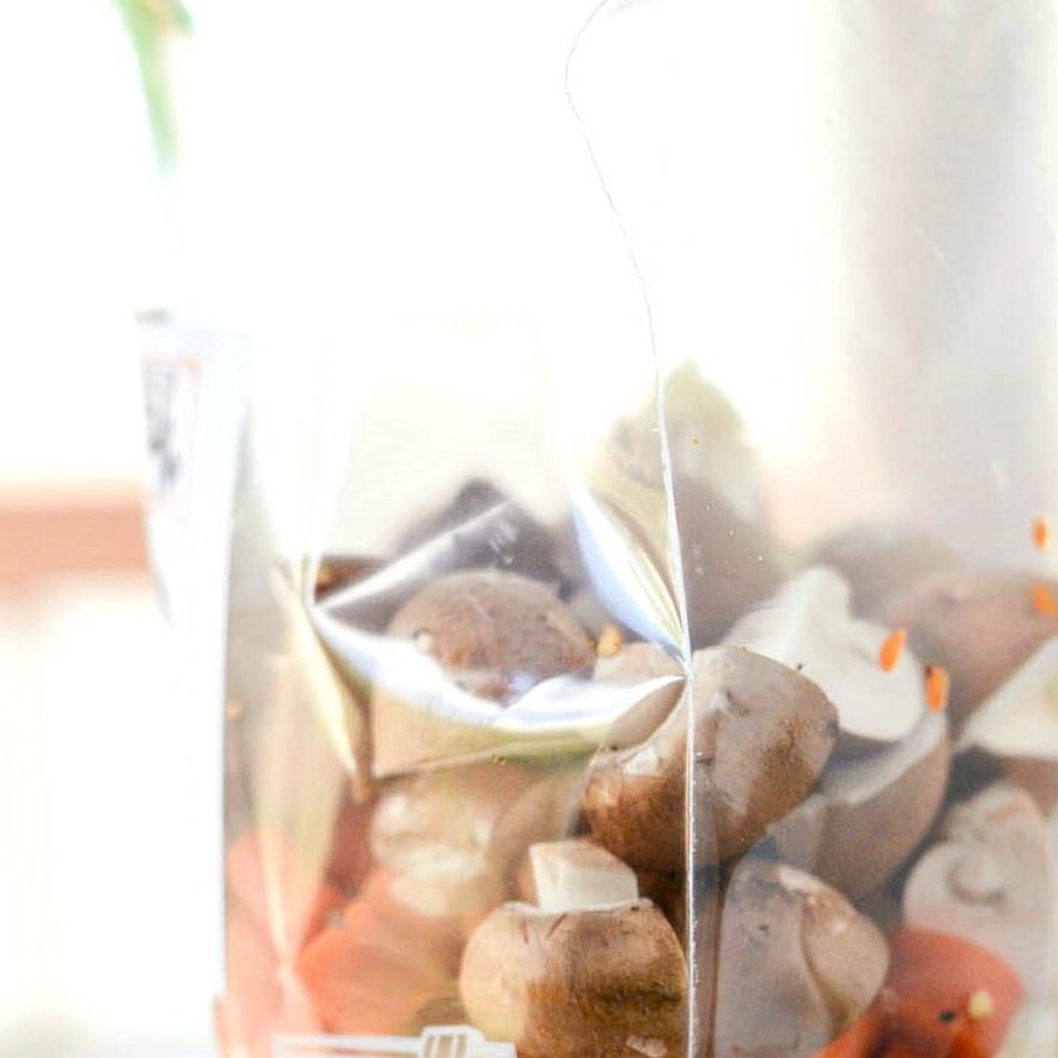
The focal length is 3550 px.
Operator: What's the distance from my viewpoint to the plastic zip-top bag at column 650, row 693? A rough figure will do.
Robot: Somewhere near 46 centimetres.
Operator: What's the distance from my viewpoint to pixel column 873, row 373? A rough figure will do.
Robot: Somewhere near 49 centimetres.
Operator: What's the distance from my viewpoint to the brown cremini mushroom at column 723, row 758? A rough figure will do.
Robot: Somewhere near 46 centimetres.
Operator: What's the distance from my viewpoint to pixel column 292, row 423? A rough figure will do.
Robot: Somewhere near 49 centimetres.
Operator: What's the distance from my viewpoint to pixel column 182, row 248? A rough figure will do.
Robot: Somewhere near 50 centimetres.
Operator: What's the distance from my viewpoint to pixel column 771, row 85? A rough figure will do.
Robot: Somewhere near 48 centimetres.
